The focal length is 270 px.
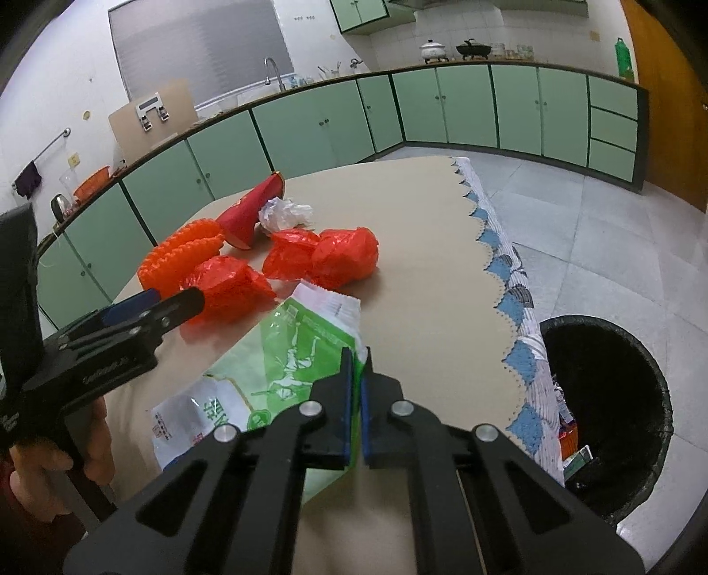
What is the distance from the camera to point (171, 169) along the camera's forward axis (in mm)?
1121

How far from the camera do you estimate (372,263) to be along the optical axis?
18.8 cm

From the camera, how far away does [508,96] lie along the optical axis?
50.94 inches

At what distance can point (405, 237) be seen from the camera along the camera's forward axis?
0.228 meters

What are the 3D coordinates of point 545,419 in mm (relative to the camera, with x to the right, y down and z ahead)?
(88, 60, 93)

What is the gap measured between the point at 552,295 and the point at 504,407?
82.6 cm

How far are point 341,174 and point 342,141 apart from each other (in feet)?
5.476

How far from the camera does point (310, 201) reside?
0.353 metres

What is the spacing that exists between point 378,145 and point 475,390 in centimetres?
231.8

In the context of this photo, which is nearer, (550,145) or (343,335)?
(343,335)

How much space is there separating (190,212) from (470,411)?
163.6cm

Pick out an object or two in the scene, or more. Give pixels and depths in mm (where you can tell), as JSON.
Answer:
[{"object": "table", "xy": [425, 274], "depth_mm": 190}, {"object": "green-and-white packet", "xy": [283, 367], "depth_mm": 153}, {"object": "black bin", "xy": [620, 407]}]

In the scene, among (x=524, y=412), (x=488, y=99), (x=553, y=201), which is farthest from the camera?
(x=488, y=99)

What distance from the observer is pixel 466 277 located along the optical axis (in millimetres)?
175

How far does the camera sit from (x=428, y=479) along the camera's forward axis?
0.051m

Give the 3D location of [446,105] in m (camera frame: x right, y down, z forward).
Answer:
(0.713, -1.467, 1.699)

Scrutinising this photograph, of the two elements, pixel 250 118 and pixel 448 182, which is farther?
pixel 250 118

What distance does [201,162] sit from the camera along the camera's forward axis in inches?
48.26
